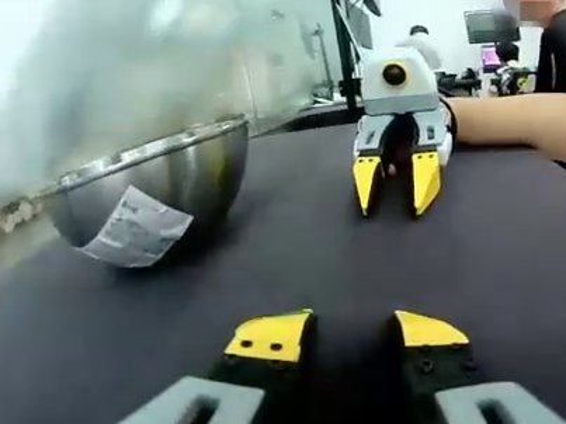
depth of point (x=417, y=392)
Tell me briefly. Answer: The picture puts point (x=417, y=392) at a depth of 2.4 inches.
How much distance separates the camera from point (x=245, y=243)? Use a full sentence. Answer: From where the picture was taken, point (x=245, y=243) is about 9.6 inches away.
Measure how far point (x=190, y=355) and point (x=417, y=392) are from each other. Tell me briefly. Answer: Between point (x=190, y=355) and point (x=417, y=392), the distance is 4.6 inches.
